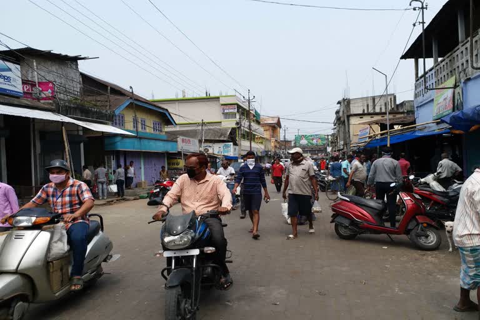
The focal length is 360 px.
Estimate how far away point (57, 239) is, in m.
3.730
